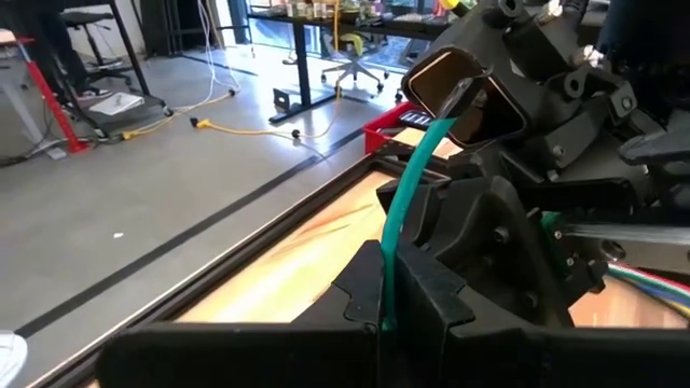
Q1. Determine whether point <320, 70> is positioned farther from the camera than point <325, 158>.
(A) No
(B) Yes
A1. (B) Yes

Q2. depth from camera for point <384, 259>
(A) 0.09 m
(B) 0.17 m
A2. (A) 0.09 m

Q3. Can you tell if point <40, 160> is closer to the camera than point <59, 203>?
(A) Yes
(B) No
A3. (B) No

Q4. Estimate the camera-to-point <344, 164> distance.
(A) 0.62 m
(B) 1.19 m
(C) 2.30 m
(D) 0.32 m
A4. (C) 2.30 m

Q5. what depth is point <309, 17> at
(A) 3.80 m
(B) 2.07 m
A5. (B) 2.07 m

